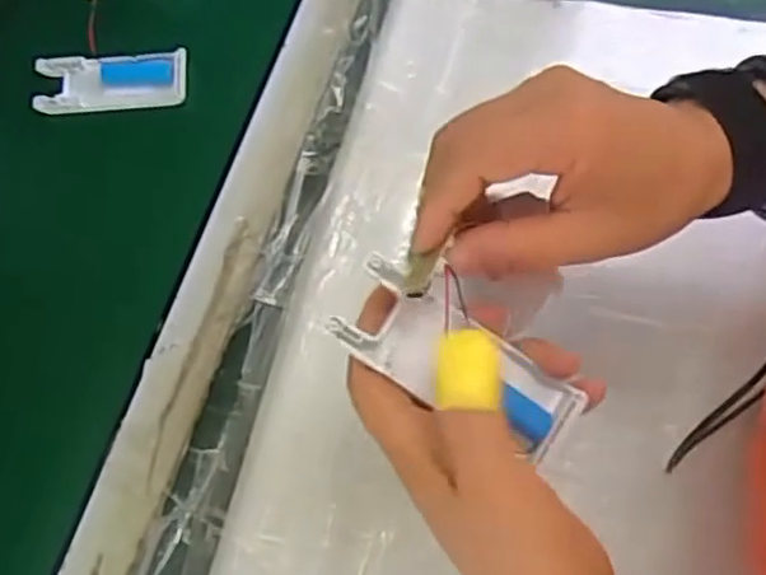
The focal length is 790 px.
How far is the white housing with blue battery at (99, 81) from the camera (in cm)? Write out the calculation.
Edges: (33, 97), (187, 86)
Real size: about 10.9 cm
Size in the image = sqrt((187 - 33)^2 + (97 - 86)^2) = 154 px
Distance from the camera = focal length * real size / size in the image = 790 * 10.9 / 154 = 55.9 cm
